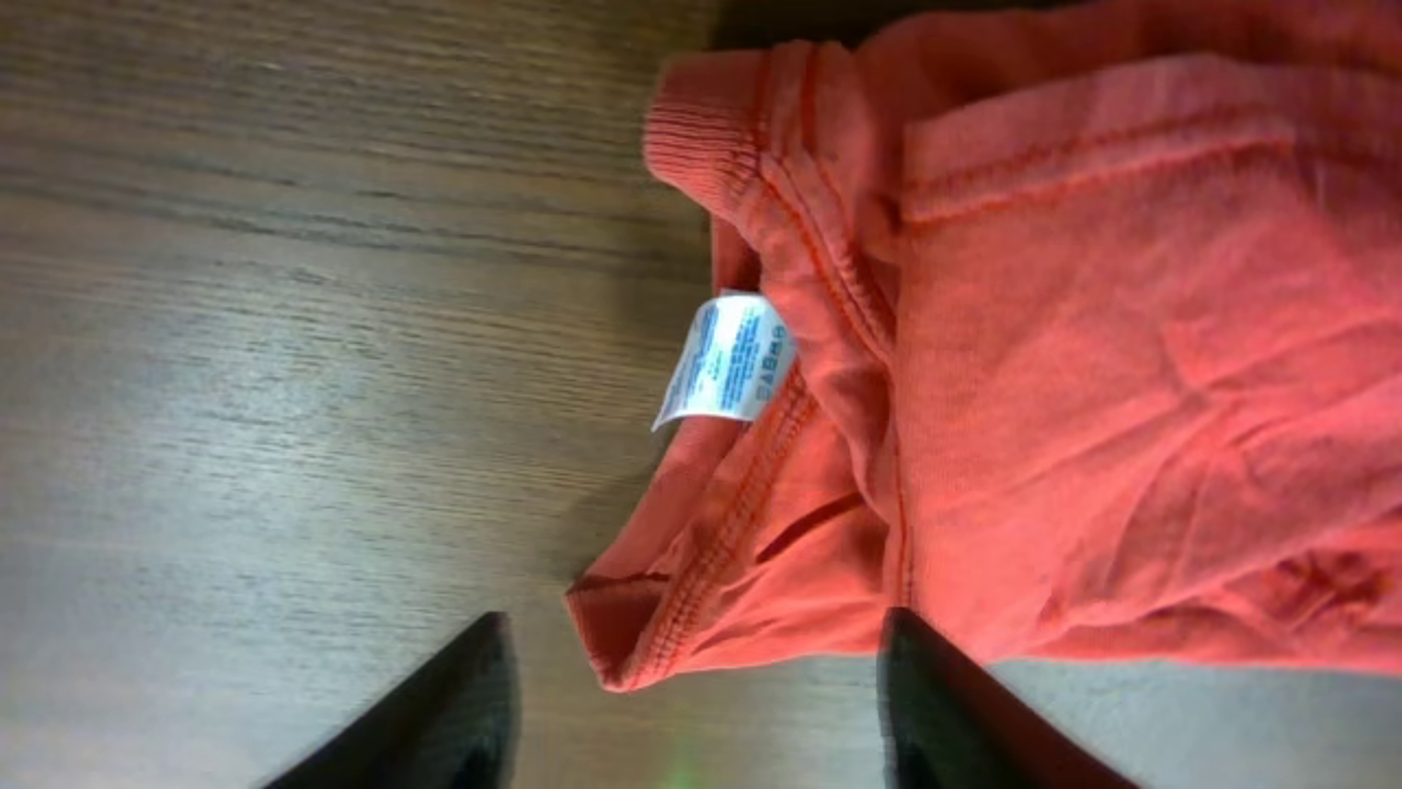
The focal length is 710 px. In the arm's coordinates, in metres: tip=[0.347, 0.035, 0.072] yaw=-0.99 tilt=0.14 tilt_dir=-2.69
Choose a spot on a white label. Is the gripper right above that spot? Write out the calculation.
White label: at (737, 353)
Where the gripper would land: (706, 362)
Gap right in the image: about 0.007 m
Gap up in the image: about 0.003 m
Image right, in the arm's axes = (cos(yaw), sin(yaw)) = (cos(-0.99), sin(-0.99)) = (0.549, -0.836)
Image up, in the arm's axes = (-sin(yaw), cos(yaw)) = (0.836, 0.549)
Move = gap right * image right + gap up * image up = 0.007 * (0.549, -0.836) + 0.003 * (0.836, 0.549) = (0.006, -0.004) m
New position = tip + move = (0.347, 0.035) + (0.006, -0.004) = (0.353, 0.031) m
Length of the move = sqrt(0.006^2 + (-0.004)^2) = 0.007 m
Lined up (within 0.02 m)? 0.007 < 0.02, so yes
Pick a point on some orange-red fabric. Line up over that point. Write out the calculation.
Orange-red fabric: at (1054, 209)
Where the gripper would land: (706, 362)
Gap right in the image: about 0.052 m
Gap up in the image: about 0.046 m
Image right, in the arm's axes = (cos(yaw), sin(yaw)) = (cos(-0.99), sin(-0.99)) = (0.549, -0.836)
Image up, in the arm's axes = (-sin(yaw), cos(yaw)) = (0.836, 0.549)
Move = gap right * image right + gap up * image up = 0.052 * (0.549, -0.836) + 0.046 * (0.836, 0.549) = (0.067, -0.018) m
New position = tip + move = (0.347, 0.035) + (0.067, -0.018) = (0.414, 0.017) m
Length of the move = sqrt(0.067^2 + (-0.018)^2) = 0.069 m
Lined up before the move (within 0.02 m)? 0.069 >= 0.02, so no
